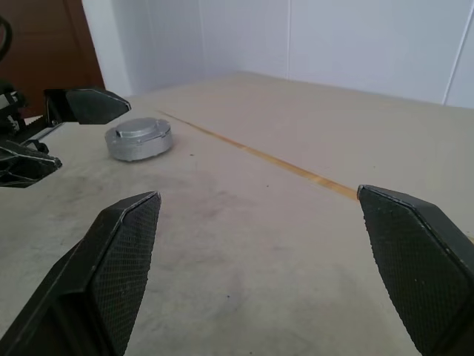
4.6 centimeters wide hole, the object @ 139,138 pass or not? no
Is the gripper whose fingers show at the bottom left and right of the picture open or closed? Open
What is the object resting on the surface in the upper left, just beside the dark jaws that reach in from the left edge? A round, silvery-grey metallic-looking object
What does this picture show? A view between two dark gripper fingers of a wide, pale surface with a yellowish-brown strip across it, a round silvery object, and another dark gripper reaching in from the left.
